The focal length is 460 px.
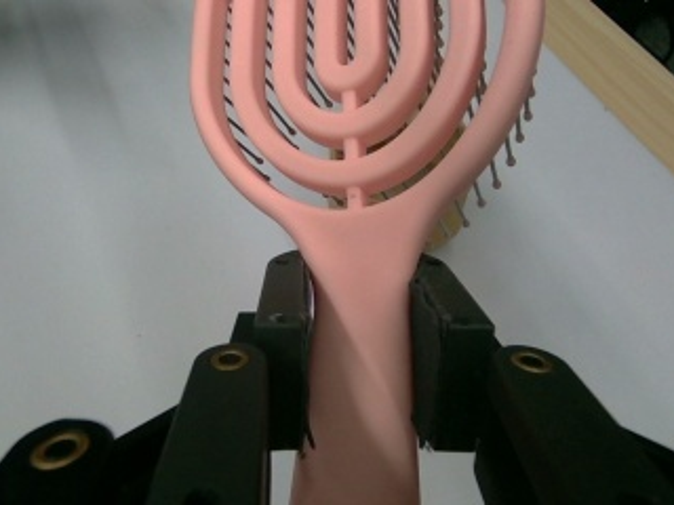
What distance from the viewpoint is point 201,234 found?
29.8 centimetres

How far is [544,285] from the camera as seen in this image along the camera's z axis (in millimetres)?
295

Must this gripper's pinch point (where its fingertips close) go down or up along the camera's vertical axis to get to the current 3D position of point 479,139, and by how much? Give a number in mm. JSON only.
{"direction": "up", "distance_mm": 27}

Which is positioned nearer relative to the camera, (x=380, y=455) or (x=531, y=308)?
(x=380, y=455)

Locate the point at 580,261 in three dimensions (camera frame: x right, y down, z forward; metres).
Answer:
(0.155, 0.006, 0.302)

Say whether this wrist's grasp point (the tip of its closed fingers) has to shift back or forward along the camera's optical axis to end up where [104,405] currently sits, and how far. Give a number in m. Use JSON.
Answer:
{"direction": "forward", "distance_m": 0.141}

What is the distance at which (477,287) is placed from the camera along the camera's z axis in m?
0.293

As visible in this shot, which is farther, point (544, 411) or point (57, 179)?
point (57, 179)

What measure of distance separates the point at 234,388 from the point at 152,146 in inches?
12.07

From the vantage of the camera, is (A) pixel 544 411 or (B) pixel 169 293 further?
(B) pixel 169 293

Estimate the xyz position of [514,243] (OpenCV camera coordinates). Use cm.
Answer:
(11.5, -0.6, 30.5)

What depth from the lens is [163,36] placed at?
371mm

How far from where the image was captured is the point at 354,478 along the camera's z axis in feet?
0.263

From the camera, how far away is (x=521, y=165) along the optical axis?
0.329 meters

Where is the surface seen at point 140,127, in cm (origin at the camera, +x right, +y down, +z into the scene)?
(-14.7, -9.4, 33.3)

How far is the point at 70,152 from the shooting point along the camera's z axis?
0.322 meters

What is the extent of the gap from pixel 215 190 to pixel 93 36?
19.2 cm

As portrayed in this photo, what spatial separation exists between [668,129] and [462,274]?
0.741ft

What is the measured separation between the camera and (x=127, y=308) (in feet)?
0.907

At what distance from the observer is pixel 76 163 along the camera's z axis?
318 mm

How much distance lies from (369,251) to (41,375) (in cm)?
25.9

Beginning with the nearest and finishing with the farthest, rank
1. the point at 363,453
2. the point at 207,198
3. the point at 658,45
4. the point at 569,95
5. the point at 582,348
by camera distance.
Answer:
the point at 363,453
the point at 582,348
the point at 207,198
the point at 569,95
the point at 658,45

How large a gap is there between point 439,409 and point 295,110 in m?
0.062

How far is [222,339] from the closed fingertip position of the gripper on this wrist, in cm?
17.9

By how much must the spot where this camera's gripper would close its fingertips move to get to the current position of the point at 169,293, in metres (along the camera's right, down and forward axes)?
(-0.107, 0.019, 0.169)

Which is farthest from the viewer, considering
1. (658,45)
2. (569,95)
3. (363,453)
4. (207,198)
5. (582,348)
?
(658,45)
